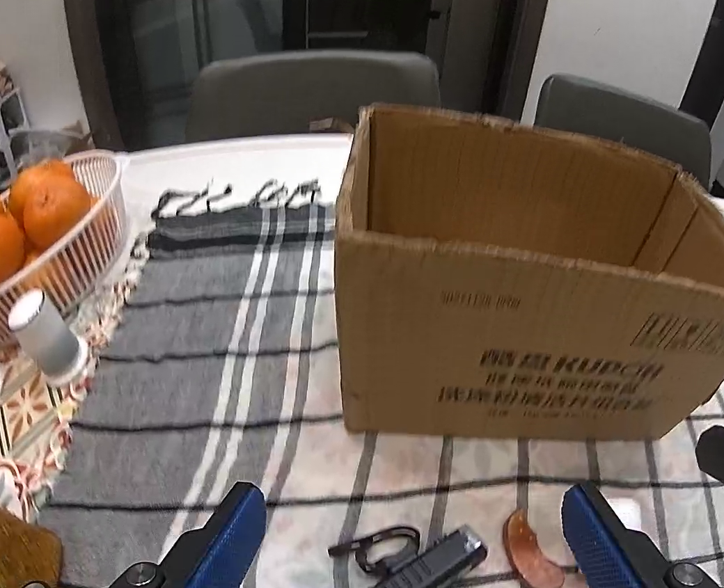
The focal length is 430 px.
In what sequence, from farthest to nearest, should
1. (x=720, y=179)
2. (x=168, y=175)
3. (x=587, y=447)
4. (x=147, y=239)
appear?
(x=720, y=179) → (x=168, y=175) → (x=147, y=239) → (x=587, y=447)

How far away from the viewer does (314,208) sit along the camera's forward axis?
43.7cm

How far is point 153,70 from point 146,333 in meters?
1.46

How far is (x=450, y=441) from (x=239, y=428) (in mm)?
138

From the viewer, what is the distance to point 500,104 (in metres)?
1.32

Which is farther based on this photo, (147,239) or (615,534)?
(147,239)

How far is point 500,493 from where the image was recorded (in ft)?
0.75

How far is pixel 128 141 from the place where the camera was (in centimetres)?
151.0

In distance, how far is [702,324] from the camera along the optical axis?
0.509 feet

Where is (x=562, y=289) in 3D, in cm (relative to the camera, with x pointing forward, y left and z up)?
(15.5, -7.8, 0.4)

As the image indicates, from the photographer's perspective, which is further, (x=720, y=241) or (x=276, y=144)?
(x=276, y=144)

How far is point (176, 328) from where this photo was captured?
32.4 cm

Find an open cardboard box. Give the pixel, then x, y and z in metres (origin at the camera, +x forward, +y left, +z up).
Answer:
(509, 346), at (0.182, -0.066, -0.023)

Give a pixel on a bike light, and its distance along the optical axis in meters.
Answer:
[419,573], 0.175 meters

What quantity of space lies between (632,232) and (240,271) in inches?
12.93

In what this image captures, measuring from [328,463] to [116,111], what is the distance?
1.73m

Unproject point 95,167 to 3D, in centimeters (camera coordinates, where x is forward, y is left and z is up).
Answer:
(42.9, 32.0, 16.6)

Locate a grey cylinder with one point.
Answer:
[46,336]

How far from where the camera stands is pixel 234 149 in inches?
22.06

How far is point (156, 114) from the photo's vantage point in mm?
1443
